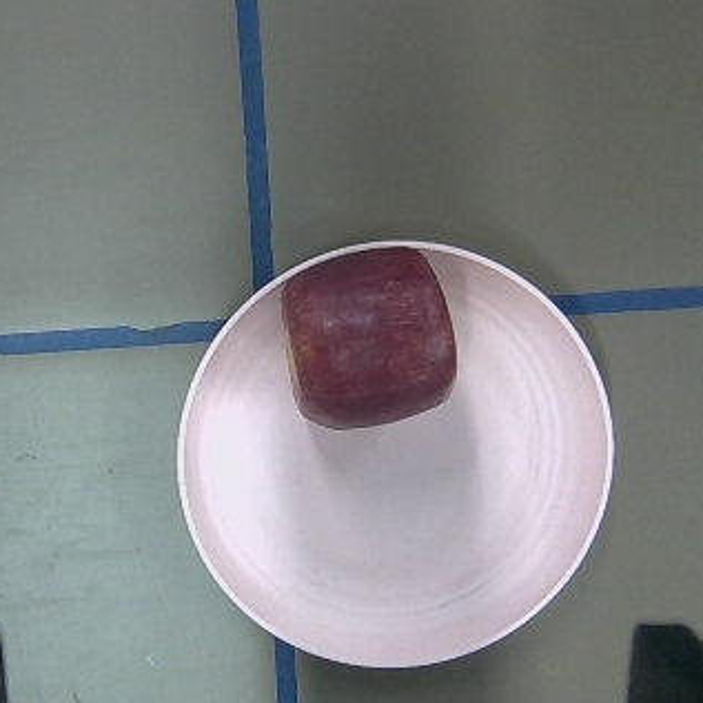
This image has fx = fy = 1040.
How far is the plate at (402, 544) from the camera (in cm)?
47.1
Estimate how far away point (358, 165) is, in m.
0.473
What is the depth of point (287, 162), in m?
0.472
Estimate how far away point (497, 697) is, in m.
0.517
